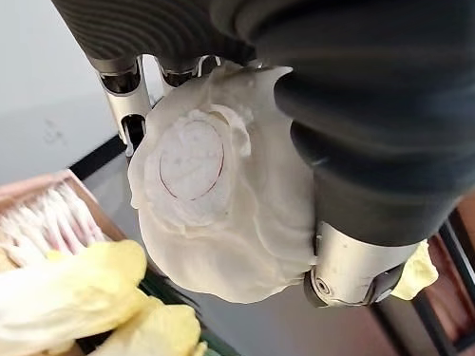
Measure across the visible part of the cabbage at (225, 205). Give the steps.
Physical span: about 8.0 cm
Edge pixels: (198, 80), (246, 303)
Apparent span = sqrt((246 - 198)^2 + (303 - 80)^2) = 228 px
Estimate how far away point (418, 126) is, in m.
0.049
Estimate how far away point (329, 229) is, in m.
0.082
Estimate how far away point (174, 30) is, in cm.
8.0
